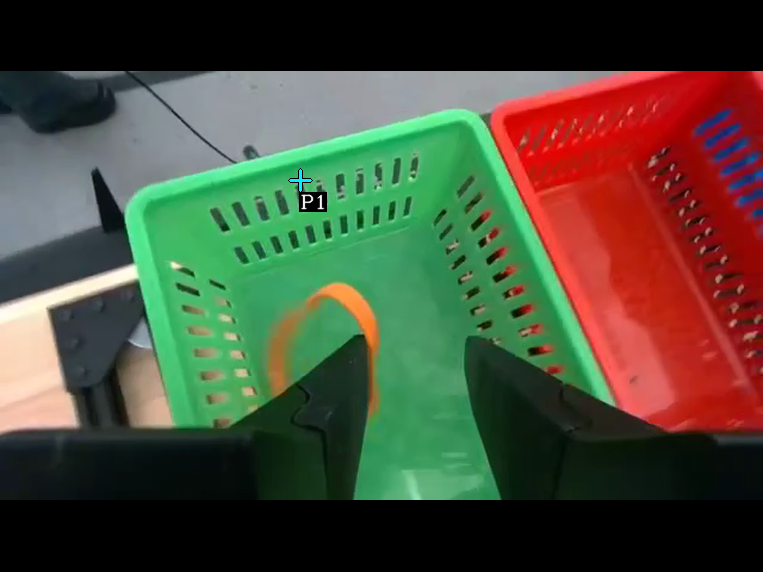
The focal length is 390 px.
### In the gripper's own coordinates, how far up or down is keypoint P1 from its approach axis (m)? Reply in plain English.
In the gripper frame, the vertical correction needed to align with keypoint P1 is 0.046 meters up.

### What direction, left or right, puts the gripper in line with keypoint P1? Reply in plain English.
With respect to the fingers, keypoint P1 is located on the left.

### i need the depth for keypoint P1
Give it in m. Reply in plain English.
Relative to the camera, keypoint P1 sits at a depth of 0.123 meters.

